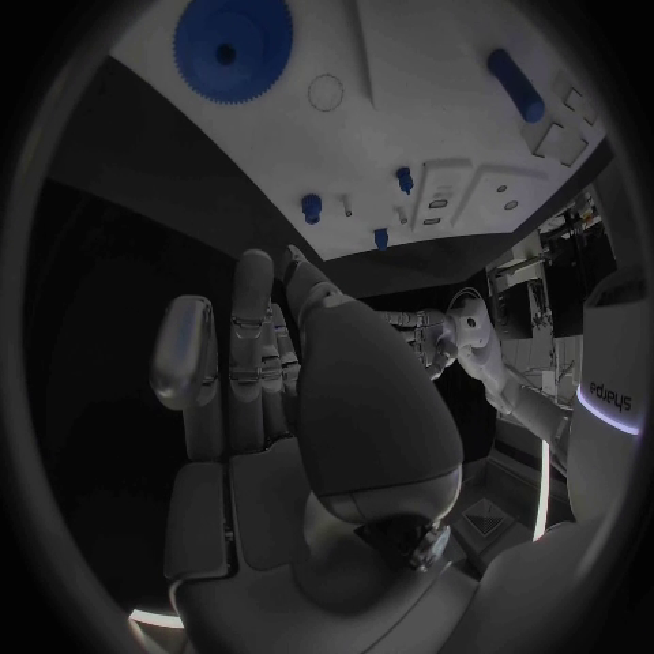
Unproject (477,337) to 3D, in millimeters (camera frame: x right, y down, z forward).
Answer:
(318, 19, 295)

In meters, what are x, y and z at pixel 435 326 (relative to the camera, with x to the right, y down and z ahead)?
(0.218, 0.002, 0.313)

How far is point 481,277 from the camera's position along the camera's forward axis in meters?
1.07

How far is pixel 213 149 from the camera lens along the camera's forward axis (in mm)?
106

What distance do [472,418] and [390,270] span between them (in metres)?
1.24

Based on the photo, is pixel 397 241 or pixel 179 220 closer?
pixel 179 220

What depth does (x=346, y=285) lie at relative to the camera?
51.4cm

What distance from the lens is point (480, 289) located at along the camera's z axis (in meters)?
1.08

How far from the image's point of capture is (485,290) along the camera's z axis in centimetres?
107.1

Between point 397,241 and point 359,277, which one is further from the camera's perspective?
point 359,277

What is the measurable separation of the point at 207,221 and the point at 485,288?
65.55 inches

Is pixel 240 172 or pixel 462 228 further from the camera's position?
pixel 462 228

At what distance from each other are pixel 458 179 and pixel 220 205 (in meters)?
0.26

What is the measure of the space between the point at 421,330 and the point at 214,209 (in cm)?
36.3

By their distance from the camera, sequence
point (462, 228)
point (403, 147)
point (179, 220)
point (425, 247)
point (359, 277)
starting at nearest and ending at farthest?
point (403, 147), point (179, 220), point (462, 228), point (425, 247), point (359, 277)

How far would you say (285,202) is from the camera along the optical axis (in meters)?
0.18

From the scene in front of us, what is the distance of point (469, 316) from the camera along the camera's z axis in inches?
11.41

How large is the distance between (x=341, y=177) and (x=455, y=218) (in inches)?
6.89

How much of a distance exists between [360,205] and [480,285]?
147.5 cm

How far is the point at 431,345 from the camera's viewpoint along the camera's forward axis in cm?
31.2

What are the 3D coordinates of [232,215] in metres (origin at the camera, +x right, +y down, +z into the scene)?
(-0.107, -0.105, 0.192)

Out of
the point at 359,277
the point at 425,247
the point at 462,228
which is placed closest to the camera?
the point at 462,228

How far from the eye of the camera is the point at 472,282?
1100 mm
